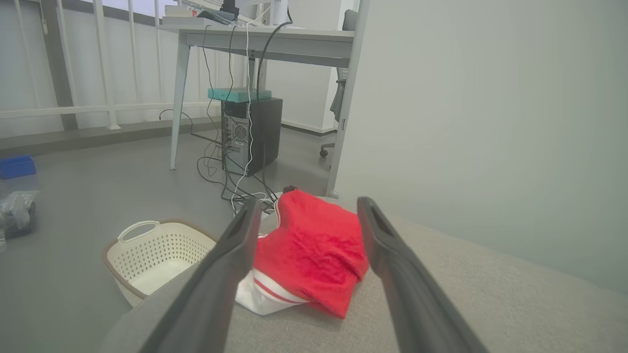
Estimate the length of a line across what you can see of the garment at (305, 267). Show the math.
Physical size ~ 14.1 cm
Opposite edges: (289, 307), (332, 203)
Size in pixels = sqrt((332 - 289)**2 + (307 - 203)**2) = 113 px
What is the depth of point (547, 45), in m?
0.503
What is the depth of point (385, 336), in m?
0.244
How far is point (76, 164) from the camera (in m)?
1.396
